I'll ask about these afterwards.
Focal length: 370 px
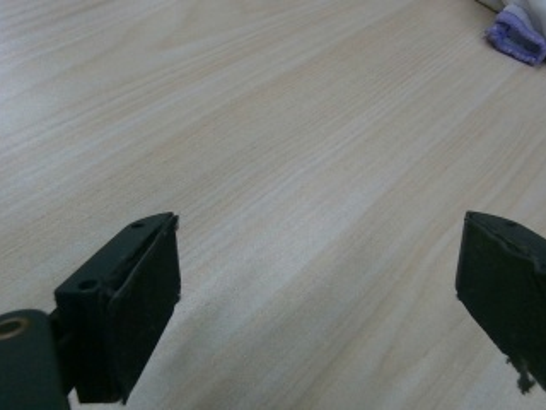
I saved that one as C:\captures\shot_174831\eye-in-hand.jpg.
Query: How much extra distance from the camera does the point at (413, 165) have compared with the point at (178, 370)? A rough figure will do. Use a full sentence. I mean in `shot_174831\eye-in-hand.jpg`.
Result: The additional distance from the camera to the point at (413, 165), beyond the point at (178, 370), is 0.05 metres.
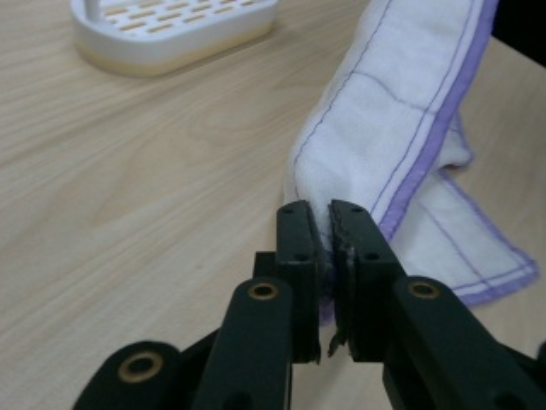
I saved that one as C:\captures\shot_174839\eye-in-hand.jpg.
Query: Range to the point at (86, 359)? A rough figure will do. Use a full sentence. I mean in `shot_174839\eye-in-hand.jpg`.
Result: The point at (86, 359) has a depth from the camera of 0.13 metres.
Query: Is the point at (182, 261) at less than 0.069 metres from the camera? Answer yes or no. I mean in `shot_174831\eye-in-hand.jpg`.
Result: no
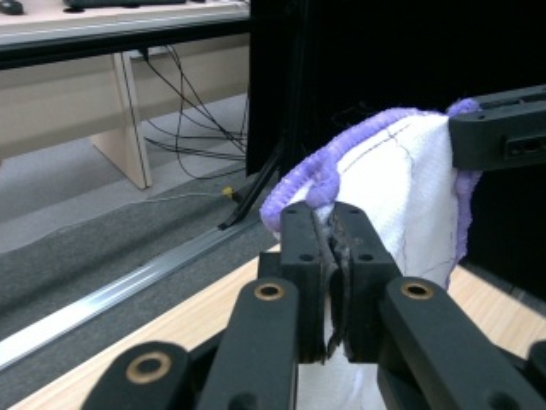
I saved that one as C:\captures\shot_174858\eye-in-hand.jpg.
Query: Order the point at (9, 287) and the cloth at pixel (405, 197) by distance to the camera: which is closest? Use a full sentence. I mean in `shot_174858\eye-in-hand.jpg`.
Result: The point at (9, 287) and the cloth at pixel (405, 197) differ in depth, and the closer of them is the cloth at pixel (405, 197).
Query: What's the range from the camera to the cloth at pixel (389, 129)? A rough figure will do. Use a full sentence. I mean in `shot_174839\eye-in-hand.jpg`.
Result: The picture puts the cloth at pixel (389, 129) at a depth of 0.13 metres.
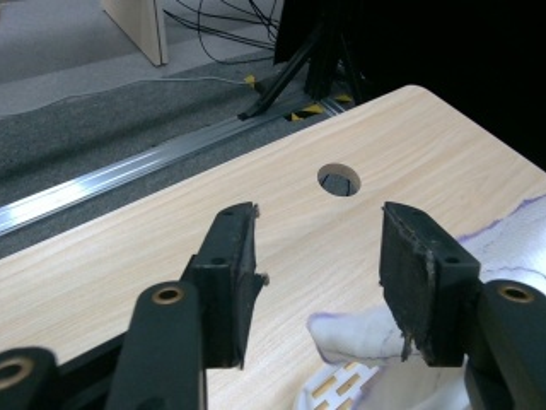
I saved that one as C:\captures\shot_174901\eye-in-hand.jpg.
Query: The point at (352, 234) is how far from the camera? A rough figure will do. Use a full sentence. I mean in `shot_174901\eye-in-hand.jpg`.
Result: The camera depth at the point at (352, 234) is 0.37 metres.
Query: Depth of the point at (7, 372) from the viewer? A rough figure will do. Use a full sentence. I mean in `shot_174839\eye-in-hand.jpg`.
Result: Measured from the camera, the point at (7, 372) is 0.13 metres away.
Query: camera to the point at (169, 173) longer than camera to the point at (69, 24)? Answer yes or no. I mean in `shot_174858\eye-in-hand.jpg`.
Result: yes
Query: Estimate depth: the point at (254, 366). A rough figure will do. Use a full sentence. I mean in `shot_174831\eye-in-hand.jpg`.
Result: From where the picture was taken, the point at (254, 366) is about 0.11 metres away.
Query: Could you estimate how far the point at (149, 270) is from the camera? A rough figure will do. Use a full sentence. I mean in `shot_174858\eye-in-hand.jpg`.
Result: The point at (149, 270) is at a depth of 1.33 metres.
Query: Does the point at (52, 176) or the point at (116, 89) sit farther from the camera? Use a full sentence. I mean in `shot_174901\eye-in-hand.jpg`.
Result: Of the pair the point at (52, 176) and the point at (116, 89), the one farther out is the point at (116, 89).
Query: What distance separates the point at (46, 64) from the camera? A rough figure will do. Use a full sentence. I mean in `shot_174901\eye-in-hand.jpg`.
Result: From where the picture was taken, the point at (46, 64) is about 1.47 metres away.
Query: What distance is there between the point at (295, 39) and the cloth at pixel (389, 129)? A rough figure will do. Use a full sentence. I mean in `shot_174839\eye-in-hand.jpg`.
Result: The distance separating the point at (295, 39) and the cloth at pixel (389, 129) is roughly 0.22 metres.
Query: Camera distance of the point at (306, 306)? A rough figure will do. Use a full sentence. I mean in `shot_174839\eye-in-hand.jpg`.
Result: The estimated depth of the point at (306, 306) from the camera is 0.08 metres.
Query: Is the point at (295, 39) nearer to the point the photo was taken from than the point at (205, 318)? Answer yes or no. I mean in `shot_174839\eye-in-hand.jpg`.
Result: no
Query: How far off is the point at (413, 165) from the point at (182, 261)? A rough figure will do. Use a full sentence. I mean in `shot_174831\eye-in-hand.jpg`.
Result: Measured point to point, the point at (182, 261) and the point at (413, 165) are 0.11 metres apart.
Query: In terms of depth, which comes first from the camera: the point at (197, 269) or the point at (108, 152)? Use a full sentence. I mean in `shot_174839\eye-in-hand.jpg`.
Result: From the camera's viewpoint, the closer of the point at (197, 269) and the point at (108, 152) is the point at (197, 269).
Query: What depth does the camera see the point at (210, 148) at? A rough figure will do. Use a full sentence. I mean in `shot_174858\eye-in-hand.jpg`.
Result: The z-distance from the camera to the point at (210, 148) is 2.04 metres.
